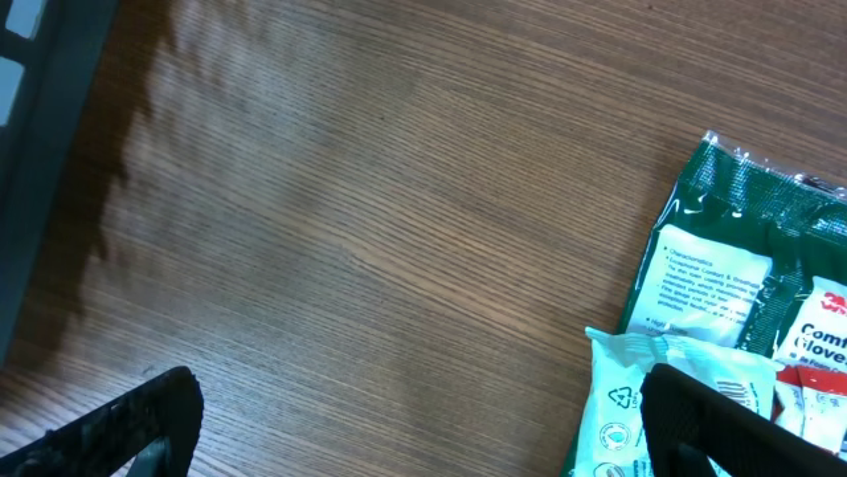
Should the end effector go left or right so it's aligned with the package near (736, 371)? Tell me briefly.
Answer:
Looks like right.
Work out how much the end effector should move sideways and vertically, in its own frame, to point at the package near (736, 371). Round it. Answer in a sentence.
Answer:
You'd move 14 cm right and 6 cm down.
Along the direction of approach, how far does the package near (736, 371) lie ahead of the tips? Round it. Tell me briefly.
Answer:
7 cm along the approach axis.
